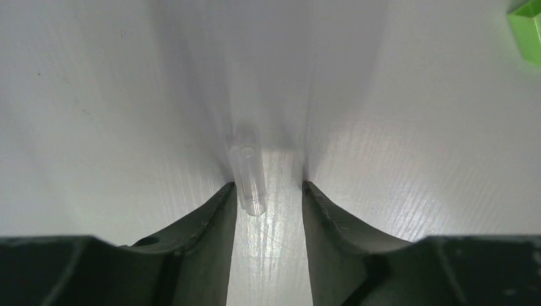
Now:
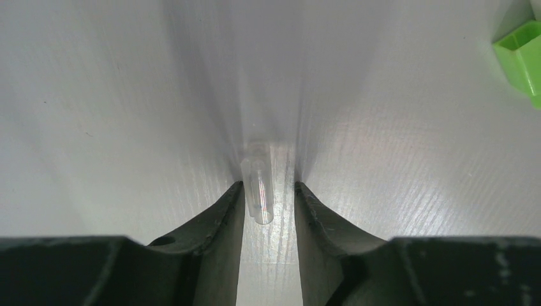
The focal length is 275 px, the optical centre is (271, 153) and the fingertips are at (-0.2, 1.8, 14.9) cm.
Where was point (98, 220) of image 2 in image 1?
[88, 224]
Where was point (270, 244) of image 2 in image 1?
[263, 236]
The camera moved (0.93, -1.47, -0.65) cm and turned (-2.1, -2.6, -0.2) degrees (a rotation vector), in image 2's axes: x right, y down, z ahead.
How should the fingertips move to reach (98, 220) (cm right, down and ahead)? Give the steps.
Match in image 1: (88, 224)
Lens distortion: small
With the camera's turn undone = (88, 224) rotated by (2.1, 2.6, 0.2) degrees = (107, 211)
Disparity in x = 107 − 98 = 9 px, too small to triangulate
Depth ≈ 17.2 cm
Right of the camera ≈ -11.0 cm
Down from the camera ≈ 4.2 cm
From the fingertips = (right, down, depth) − fingertips = (-11.0, 4.2, 17.2) − (-0.2, 1.8, 14.9) = (-10.8, 2.4, 2.3) cm
Between the fingers? no
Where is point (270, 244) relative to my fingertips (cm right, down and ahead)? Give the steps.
Match in image 1: (263, 236)
Lens distortion: small
With the camera's turn undone = (263, 236) rotated by (2.1, 2.6, 0.2) degrees = (275, 225)
Disparity in y = 225 − 244 = -19 px
Pixels from centre = 225 − 153 = 72 px
Depth = (focal length × move down − pixels from centre × move ahead) / disparity = (275 × (-1.47) − 72 × (-0.65)) / (-19) = (-404.25 − (-46.8)) / (-19) = -357.45 / (-19) = 18.8 cm
Right of the camera = (x − centre x) × depth / focal length = (270 − 271) × 18.8 / 275 = -0.1 cm
Down from the camera = (y − centre y) × depth / focal length = (244 − 153) × 18.8 / 275 = 6.2 cm
From the fingertips = (right, down, depth) − fingertips = (-0.1, 6.2, 18.8) − (-0.2, 1.8, 14.9) = (0.1, 4.4, 3.9) cm
Between the fingers? no
